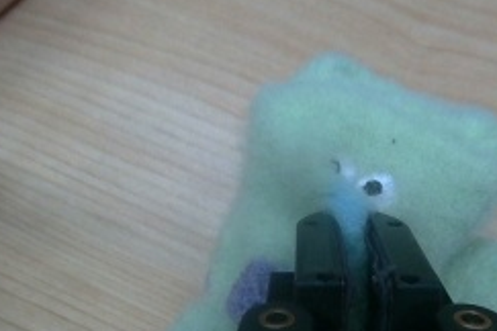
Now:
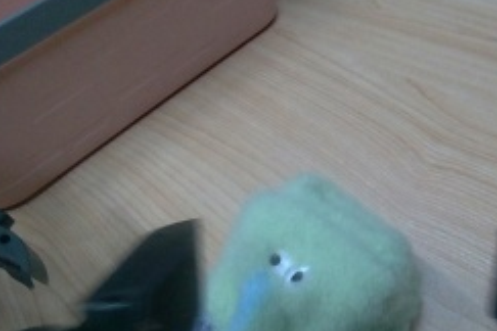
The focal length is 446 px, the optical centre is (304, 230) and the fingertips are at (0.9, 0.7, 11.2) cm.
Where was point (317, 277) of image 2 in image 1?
[405, 185]
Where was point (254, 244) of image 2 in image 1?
[306, 149]
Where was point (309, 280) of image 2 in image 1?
[396, 191]
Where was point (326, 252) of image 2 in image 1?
[408, 148]
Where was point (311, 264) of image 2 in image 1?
[392, 168]
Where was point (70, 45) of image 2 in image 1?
out of view
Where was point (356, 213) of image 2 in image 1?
[415, 94]
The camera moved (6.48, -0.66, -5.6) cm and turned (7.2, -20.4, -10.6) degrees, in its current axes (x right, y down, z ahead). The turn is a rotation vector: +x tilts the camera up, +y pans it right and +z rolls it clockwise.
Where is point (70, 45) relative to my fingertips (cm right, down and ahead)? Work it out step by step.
Match in image 1: out of view, so can't triangulate
Depth by eye ≈ 23.4 cm
Right of the camera ≈ -12.4 cm
Down from the camera ≈ -9.8 cm
Offset = (right, down, depth) − fingertips = (-12.4, -9.8, 23.4) − (0.9, 0.7, 11.2) = (-13.3, -10.5, 12.2) cm
Between the fingers? no
